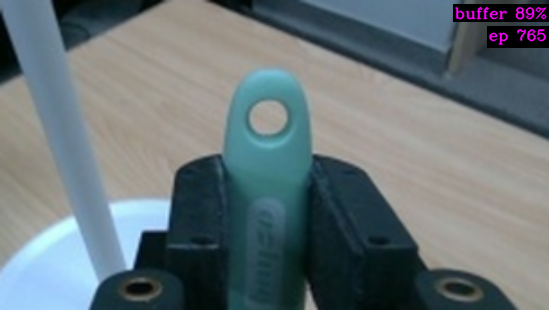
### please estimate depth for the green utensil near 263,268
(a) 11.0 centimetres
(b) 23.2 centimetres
(a) 11.0 centimetres

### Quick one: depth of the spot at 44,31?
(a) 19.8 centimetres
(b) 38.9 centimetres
(a) 19.8 centimetres

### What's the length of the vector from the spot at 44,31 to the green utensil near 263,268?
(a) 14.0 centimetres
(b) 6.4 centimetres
(a) 14.0 centimetres

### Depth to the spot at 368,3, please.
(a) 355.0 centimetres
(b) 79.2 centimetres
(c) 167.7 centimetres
(c) 167.7 centimetres

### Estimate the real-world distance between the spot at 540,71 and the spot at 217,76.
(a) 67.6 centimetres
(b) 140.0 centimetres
(b) 140.0 centimetres

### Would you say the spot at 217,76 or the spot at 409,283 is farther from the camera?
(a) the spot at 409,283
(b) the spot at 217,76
(b) the spot at 217,76

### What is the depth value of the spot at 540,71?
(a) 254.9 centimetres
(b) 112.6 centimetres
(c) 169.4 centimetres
(c) 169.4 centimetres

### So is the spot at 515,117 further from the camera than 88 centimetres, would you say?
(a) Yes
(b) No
(a) Yes

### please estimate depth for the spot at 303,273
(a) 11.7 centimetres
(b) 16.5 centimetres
(a) 11.7 centimetres

